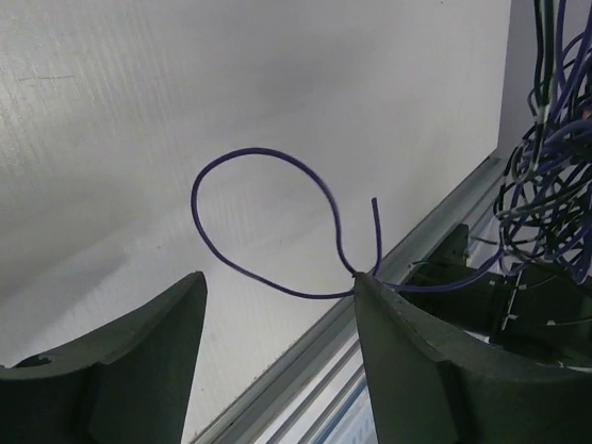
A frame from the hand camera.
Query: What is the depth value of the surface at column 138, row 229?
A. 157 mm B. 66 mm C. 102 mm D. 43 mm
Result: A.
Query: Distance to the surface at column 407, row 103 exceeds distance to the surface at column 190, row 211 by how much?
A. 33 mm B. 154 mm C. 332 mm D. 72 mm
Result: B.
Query: How far from the camera would you say the surface at column 179, row 194 is?
A. 81 mm B. 356 mm C. 169 mm
Result: C.
